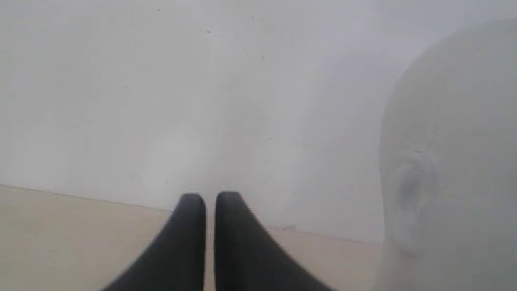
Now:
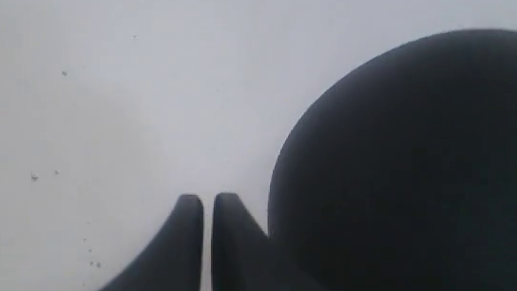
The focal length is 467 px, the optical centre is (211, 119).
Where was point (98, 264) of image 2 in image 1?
out of view
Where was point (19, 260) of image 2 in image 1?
out of view
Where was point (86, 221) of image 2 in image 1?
out of view
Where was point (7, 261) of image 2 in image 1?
out of view
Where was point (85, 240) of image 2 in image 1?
out of view
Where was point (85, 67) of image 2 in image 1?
out of view
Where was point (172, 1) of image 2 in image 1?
out of view
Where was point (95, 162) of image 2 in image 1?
out of view
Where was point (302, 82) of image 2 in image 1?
out of view
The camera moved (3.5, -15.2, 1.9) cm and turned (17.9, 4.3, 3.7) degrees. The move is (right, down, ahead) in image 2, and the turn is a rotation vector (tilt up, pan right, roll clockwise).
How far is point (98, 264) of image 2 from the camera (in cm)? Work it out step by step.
In image 1: out of view, so can't triangulate
Depth by eye ≈ 62.9 cm
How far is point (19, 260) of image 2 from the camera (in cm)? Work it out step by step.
In image 1: out of view, so can't triangulate
Depth by eye ≈ 62.3 cm
